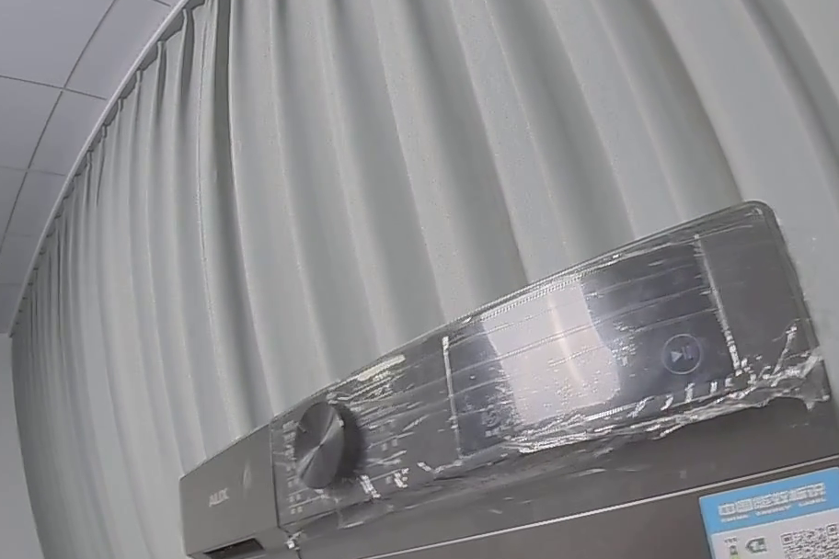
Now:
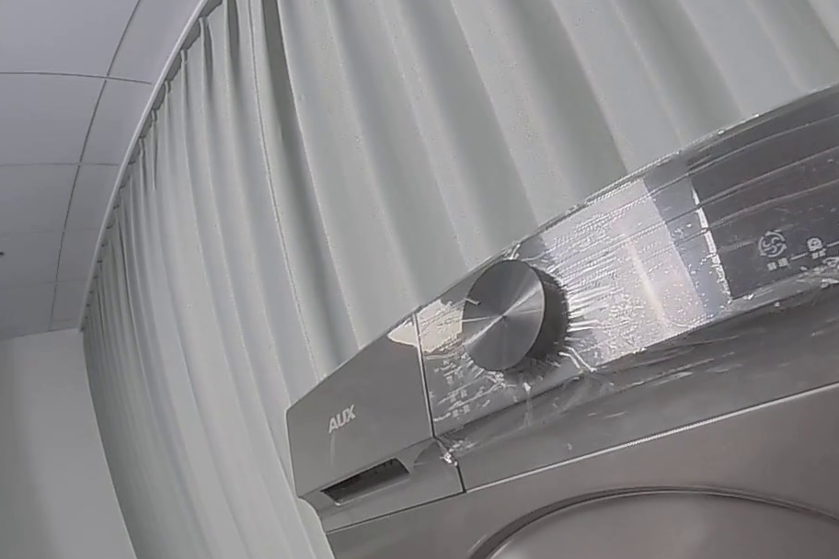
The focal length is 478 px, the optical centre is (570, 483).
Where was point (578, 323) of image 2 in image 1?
[371, 456]
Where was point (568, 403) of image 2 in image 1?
[366, 516]
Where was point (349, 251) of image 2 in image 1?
[266, 303]
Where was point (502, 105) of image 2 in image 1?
[413, 181]
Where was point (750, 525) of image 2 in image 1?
out of view
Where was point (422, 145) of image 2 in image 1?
[341, 209]
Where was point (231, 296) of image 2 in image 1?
[156, 329]
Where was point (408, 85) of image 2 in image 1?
[333, 150]
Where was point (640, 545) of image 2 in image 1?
out of view
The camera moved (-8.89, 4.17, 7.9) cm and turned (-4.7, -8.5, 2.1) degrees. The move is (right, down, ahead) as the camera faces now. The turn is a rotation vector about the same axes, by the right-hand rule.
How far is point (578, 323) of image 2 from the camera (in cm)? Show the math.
Match in image 1: (371, 456)
Lens distortion: too large to triangulate
Estimated depth ~ 22.7 cm
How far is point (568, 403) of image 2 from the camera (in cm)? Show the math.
Match in image 1: (366, 516)
Lens distortion: too large to triangulate
Estimated depth ~ 24.4 cm
